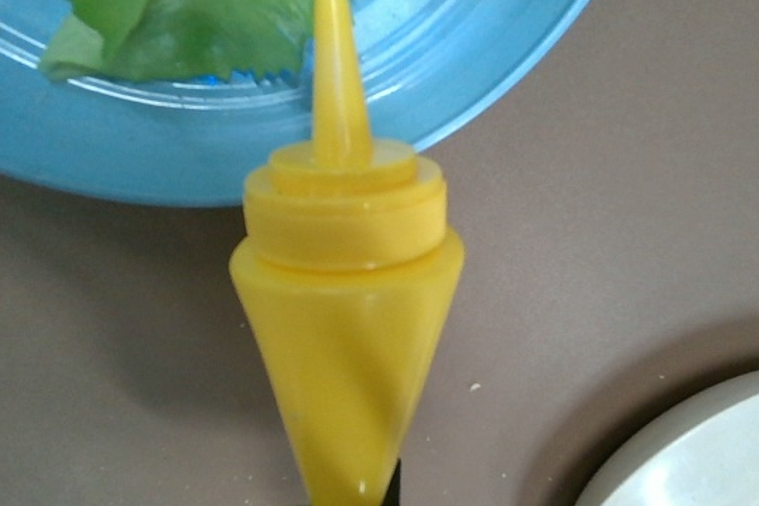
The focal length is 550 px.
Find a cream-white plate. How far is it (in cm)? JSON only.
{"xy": [738, 475], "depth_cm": 31.8}
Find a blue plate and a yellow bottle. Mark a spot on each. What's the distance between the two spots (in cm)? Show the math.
Blue plate: pixel (455, 23), depth ≈ 13.4 cm
Yellow bottle: pixel (346, 266), depth ≈ 8.6 cm
Difference across the image ≈ 6.6 cm
Depth difference = 13.4 - 8.6 = 4.8 cm
Straight-line distance = √(difference across the image² + depth difference²) = √(6.6² + 4.8²) = 8.2 cm
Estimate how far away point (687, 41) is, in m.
0.169
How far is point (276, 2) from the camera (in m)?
0.119
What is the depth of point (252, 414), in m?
0.204
